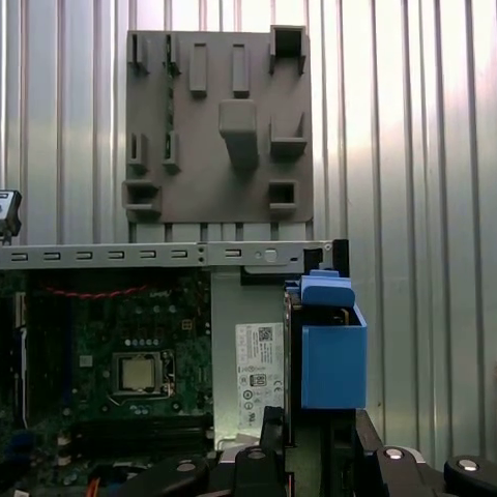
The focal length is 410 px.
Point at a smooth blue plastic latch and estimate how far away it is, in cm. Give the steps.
Position in the image: (332, 349)
Edges: (333, 408), (335, 326)
Apparent size = sqrt((335 - 333)**2 + (408 - 326)**2) = 82 px
True size ~ 2.5 cm
Distance from the camera = focal length * true size / apparent size = 410 * 2.5 / 82 = 12.5 cm
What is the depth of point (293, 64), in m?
0.466
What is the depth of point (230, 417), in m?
0.301
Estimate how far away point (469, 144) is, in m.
0.484
